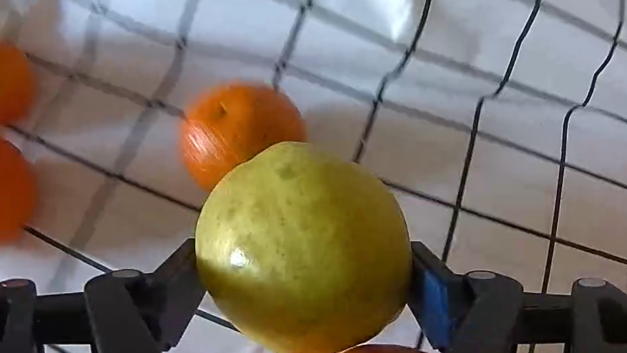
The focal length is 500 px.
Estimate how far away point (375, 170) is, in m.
0.213
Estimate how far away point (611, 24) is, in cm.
20.0
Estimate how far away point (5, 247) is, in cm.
18.6
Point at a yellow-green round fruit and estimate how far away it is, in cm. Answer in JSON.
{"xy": [302, 241], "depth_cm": 10.4}
